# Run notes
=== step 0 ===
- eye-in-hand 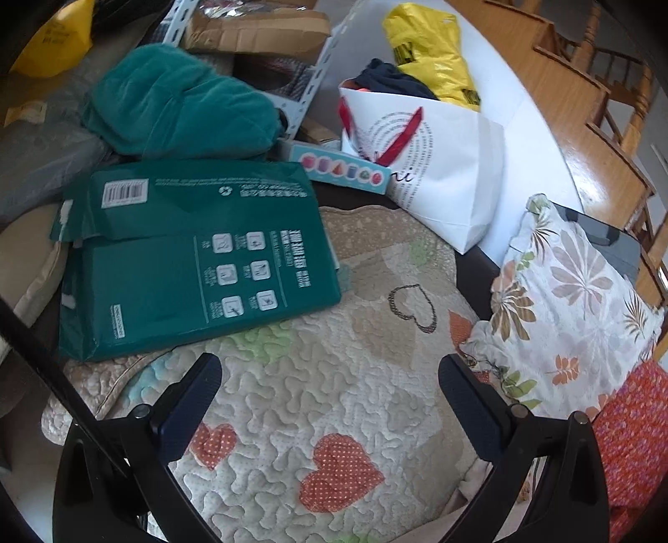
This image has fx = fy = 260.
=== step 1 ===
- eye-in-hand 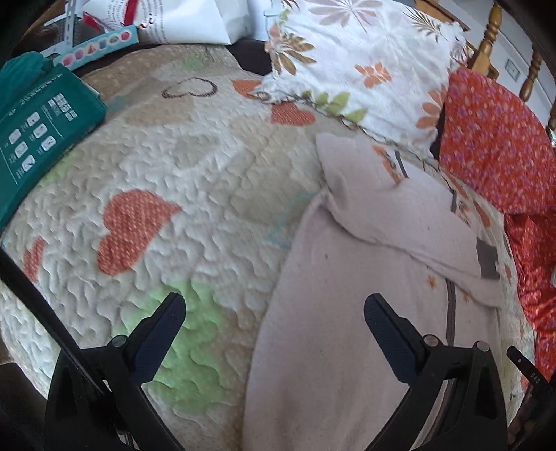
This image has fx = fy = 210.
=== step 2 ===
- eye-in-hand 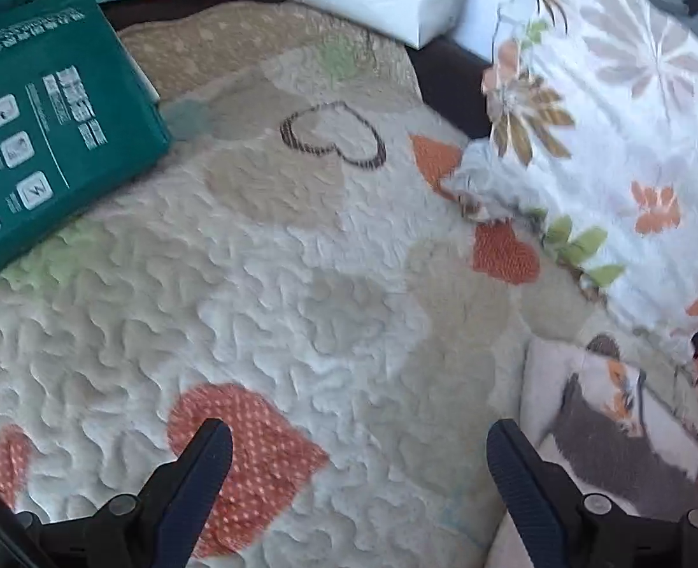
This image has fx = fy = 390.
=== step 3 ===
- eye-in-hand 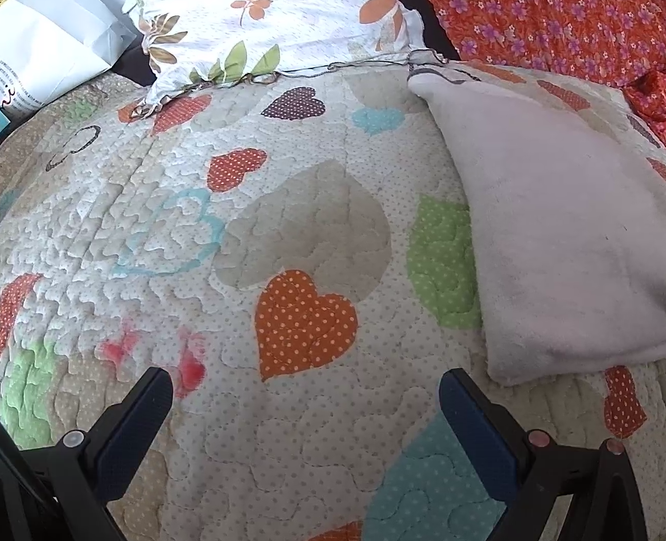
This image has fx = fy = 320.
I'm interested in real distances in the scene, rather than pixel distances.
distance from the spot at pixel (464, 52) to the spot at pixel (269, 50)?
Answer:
distance from the spot at pixel (464, 52) to the spot at pixel (269, 50) is roughly 34.1 centimeters
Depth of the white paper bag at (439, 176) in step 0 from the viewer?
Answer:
The white paper bag at (439, 176) in step 0 is at a depth of 46.9 centimeters.
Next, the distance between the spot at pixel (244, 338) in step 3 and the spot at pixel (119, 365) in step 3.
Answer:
As the crow flies, the spot at pixel (244, 338) in step 3 to the spot at pixel (119, 365) in step 3 is 7.9 centimeters.
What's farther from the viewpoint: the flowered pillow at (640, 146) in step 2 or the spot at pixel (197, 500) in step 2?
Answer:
Of the flowered pillow at (640, 146) in step 2 and the spot at pixel (197, 500) in step 2, the one farther from the camera is the flowered pillow at (640, 146) in step 2.
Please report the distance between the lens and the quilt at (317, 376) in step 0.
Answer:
In camera coordinates, the quilt at (317, 376) in step 0 has a depth of 27.4 centimeters.
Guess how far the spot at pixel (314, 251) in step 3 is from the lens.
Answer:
The spot at pixel (314, 251) in step 3 lies at roughly 19.0 centimeters from the camera.
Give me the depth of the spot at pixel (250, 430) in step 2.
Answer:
The spot at pixel (250, 430) in step 2 lies at roughly 19.4 centimeters from the camera.
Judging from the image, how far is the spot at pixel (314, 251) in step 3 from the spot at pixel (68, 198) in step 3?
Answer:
Taking depth into account, the spot at pixel (314, 251) in step 3 and the spot at pixel (68, 198) in step 3 are 31.0 centimeters apart.
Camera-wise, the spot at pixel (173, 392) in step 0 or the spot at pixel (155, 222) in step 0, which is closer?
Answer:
Of the spot at pixel (173, 392) in step 0 and the spot at pixel (155, 222) in step 0, the lower depth value goes to the spot at pixel (173, 392) in step 0.
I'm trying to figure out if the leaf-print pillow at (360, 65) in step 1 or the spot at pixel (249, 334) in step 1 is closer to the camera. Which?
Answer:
Checking the leaf-print pillow at (360, 65) in step 1 against the spot at pixel (249, 334) in step 1, the one with less depth is the spot at pixel (249, 334) in step 1.
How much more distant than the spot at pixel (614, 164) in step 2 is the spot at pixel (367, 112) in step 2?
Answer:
Subtracting the depth of the spot at pixel (614, 164) in step 2 from that of the spot at pixel (367, 112) in step 2 gives 8.2 centimeters.
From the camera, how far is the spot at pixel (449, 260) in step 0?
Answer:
The distance between the lens and the spot at pixel (449, 260) in step 0 is 60.6 centimeters.
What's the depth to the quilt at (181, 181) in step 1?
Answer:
Seen from the camera, the quilt at (181, 181) in step 1 lies at a depth of 20.7 centimeters.
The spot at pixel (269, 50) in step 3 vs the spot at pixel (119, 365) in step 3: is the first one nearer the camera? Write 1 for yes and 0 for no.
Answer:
0
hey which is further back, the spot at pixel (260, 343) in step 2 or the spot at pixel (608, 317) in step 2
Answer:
Between the spot at pixel (260, 343) in step 2 and the spot at pixel (608, 317) in step 2, the more distant from the lens is the spot at pixel (608, 317) in step 2.
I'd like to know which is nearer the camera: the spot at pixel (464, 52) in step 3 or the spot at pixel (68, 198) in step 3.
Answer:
Of the two, the spot at pixel (464, 52) in step 3 and the spot at pixel (68, 198) in step 3, the one nearest the camera is the spot at pixel (68, 198) in step 3.
